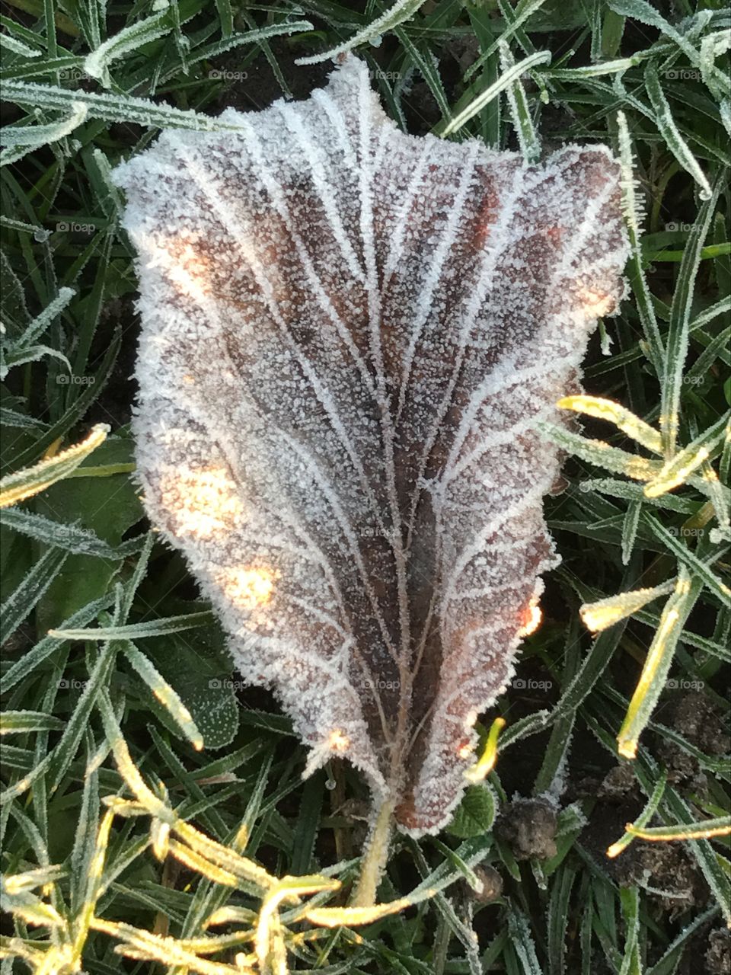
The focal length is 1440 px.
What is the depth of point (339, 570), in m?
0.150
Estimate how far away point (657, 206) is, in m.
0.167
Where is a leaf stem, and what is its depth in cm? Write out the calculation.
Position in the image: (375, 857)
Opposite edges: (362, 907), (390, 800)
Apparent size = √((390 - 362)² + (907 - 800)²) = 111 px
Actual size ≈ 1.2 cm
Distance from the camera = focal length · actual size / apparent size = 1440 · 1.2 / 111 = 15.6 cm
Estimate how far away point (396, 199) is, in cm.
14.7
